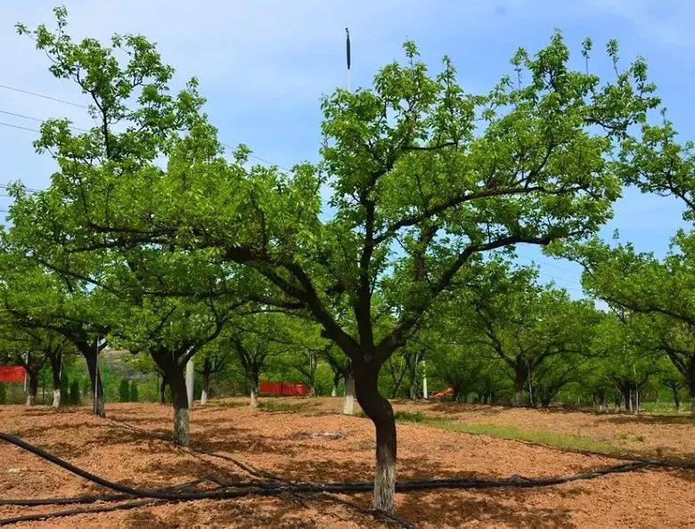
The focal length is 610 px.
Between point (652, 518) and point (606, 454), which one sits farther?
point (606, 454)

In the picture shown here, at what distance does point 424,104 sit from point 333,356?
2590 centimetres

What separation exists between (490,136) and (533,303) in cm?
1502

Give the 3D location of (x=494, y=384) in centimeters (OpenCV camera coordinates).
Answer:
(1136, 923, 4719)

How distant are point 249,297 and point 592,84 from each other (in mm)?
5565

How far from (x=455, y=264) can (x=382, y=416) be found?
93.7 inches

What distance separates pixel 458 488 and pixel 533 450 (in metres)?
5.67

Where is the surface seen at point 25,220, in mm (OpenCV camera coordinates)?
(-6472, -886, 12305)

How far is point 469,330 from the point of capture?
1298 centimetres

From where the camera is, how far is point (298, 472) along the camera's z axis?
11641mm

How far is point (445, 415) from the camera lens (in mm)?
29531

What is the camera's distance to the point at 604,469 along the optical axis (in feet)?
42.4

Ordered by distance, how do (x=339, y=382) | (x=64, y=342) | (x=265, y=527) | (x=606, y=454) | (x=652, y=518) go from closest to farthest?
(x=265, y=527)
(x=652, y=518)
(x=606, y=454)
(x=64, y=342)
(x=339, y=382)

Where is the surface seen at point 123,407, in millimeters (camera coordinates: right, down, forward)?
(-11155, 7119, 30484)

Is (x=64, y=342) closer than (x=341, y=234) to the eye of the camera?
No

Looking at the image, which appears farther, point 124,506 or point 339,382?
point 339,382

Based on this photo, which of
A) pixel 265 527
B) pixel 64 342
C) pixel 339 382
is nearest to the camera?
pixel 265 527

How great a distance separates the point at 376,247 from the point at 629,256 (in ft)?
52.4

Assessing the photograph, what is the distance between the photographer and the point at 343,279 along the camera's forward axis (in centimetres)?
821

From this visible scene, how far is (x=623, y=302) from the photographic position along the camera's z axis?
680 inches

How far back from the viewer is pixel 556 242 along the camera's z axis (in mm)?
8562

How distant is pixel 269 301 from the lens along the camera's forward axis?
8.66m

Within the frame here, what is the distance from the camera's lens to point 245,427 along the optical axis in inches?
788
